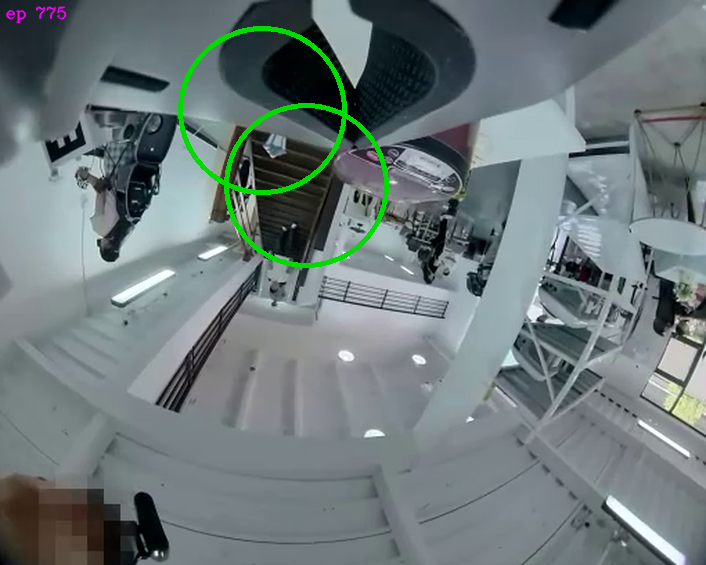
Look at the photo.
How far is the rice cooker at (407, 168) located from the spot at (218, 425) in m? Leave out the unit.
1.82
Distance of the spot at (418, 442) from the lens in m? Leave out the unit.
1.55
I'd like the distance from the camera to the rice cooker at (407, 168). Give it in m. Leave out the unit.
0.31
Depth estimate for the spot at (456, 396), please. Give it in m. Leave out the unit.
1.37
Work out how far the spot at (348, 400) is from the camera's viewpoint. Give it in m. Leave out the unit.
6.17
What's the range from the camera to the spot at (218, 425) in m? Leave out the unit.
1.21
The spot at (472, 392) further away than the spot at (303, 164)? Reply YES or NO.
NO.
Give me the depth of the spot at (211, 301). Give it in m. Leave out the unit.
2.81
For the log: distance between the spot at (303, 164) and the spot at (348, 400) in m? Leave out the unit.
6.42
